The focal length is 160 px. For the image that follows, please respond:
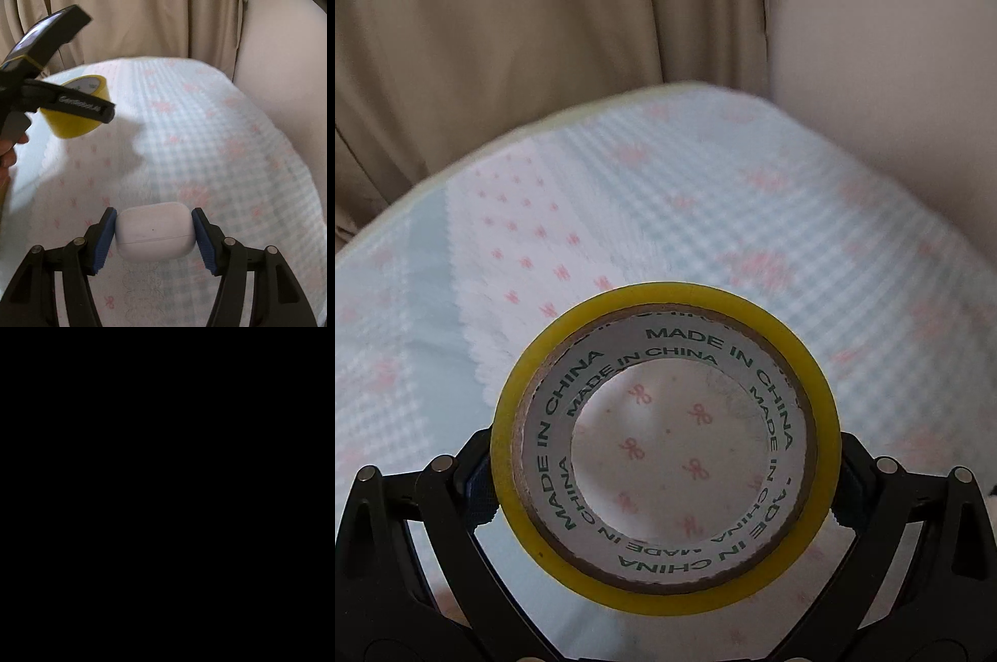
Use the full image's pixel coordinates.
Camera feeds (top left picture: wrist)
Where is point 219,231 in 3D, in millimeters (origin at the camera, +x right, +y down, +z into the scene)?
(34, 40, 83)

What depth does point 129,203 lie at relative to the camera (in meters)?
0.171

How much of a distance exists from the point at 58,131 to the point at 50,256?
0.432ft

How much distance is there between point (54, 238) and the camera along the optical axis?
13.5 cm

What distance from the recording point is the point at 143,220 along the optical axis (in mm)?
97

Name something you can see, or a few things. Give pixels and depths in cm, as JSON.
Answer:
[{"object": "yellow tape roll", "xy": [77, 121], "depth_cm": 13.4}, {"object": "patterned bedcover", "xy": [228, 151], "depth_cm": 22.5}, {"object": "white earbud case", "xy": [155, 232], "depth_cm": 9.2}]

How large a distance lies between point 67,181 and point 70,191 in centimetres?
1.8

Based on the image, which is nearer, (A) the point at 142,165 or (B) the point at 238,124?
(A) the point at 142,165

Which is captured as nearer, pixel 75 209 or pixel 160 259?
pixel 160 259

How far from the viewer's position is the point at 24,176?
0.182 meters

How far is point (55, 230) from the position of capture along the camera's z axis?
0.141 meters

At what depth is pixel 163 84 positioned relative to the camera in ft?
1.137

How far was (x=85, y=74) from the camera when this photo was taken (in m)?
0.401

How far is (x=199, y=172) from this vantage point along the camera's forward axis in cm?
20.0

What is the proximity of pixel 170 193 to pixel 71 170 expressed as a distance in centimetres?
14.3

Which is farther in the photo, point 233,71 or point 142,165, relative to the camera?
point 233,71

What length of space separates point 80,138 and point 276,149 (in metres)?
0.350

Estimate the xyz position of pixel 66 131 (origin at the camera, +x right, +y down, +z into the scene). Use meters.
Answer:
(-0.102, -0.035, 0.138)
